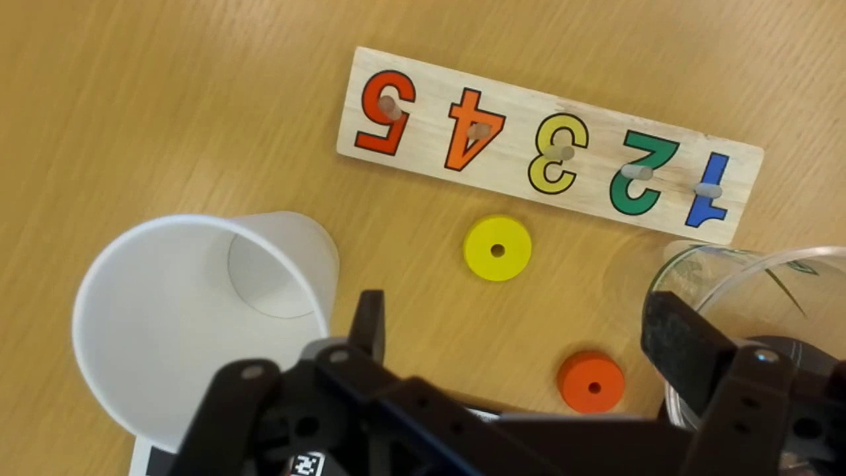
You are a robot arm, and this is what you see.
1. What's the camera's distance to the wooden number board? Measure in cm. Write numbers in words.
twenty-five centimetres
2. So how long's the wooden number board? Measure in cm. Write numbers in words.
twenty-two centimetres
3. 4.1 centimetres of clearance, enough for the wooden number board? Yes or no?
no
